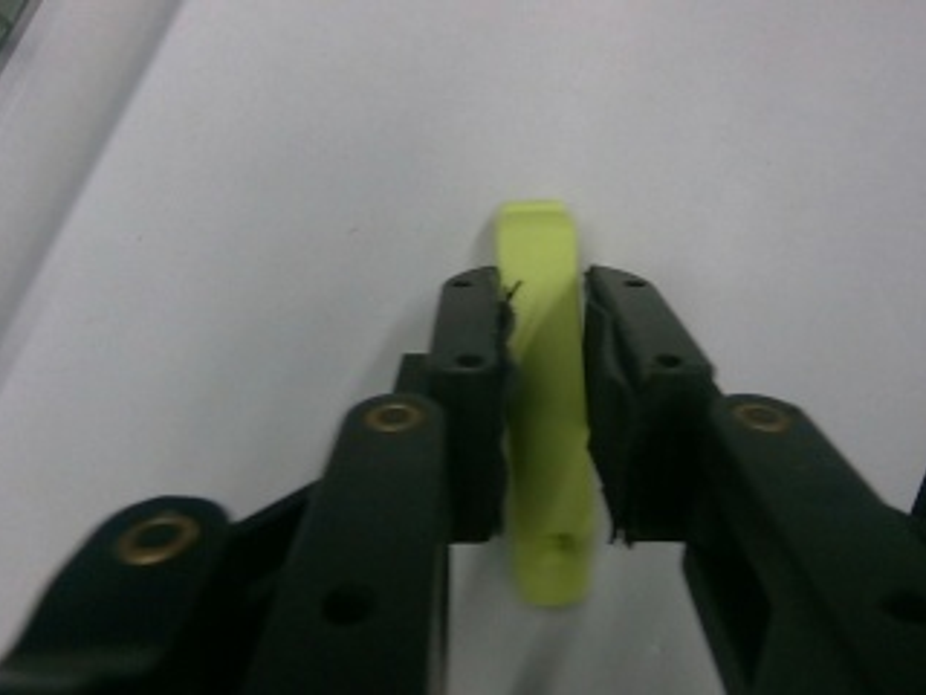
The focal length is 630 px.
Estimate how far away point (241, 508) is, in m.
0.105
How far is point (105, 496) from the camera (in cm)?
10.4
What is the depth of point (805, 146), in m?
0.118
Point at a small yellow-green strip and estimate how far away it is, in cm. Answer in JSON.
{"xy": [545, 421], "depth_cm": 9.2}
